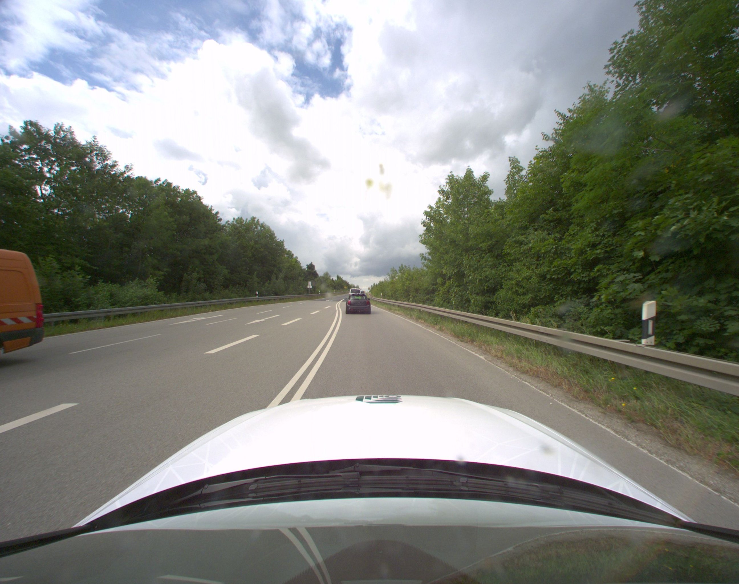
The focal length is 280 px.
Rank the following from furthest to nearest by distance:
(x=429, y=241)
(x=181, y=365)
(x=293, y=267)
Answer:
(x=293, y=267) > (x=429, y=241) > (x=181, y=365)

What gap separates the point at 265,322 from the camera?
14168 millimetres

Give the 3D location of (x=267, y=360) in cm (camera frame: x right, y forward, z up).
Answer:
(-242, 627, -157)

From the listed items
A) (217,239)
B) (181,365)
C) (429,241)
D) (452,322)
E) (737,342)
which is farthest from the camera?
(217,239)

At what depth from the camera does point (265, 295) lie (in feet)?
110

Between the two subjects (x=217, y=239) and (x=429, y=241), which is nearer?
(x=429, y=241)

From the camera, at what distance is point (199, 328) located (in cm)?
1190

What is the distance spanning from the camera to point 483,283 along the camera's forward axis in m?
11.2

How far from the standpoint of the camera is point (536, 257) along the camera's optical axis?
30.4 feet

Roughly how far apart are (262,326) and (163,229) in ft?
61.7

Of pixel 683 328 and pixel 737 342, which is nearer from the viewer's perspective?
pixel 737 342

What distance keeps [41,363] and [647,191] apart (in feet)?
43.0

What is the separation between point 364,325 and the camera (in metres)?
12.5

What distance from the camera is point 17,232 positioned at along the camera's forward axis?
14431mm

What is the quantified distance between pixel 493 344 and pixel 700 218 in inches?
165

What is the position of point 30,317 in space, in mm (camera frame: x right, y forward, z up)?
(-8046, 6464, -622)

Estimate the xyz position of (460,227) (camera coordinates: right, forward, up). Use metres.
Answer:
(4.16, 13.41, 3.02)

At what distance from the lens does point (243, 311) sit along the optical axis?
21.3m

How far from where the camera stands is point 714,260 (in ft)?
15.4

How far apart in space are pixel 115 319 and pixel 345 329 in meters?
11.1

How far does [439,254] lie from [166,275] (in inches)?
1046

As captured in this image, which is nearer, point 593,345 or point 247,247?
point 593,345

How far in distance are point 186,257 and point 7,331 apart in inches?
908
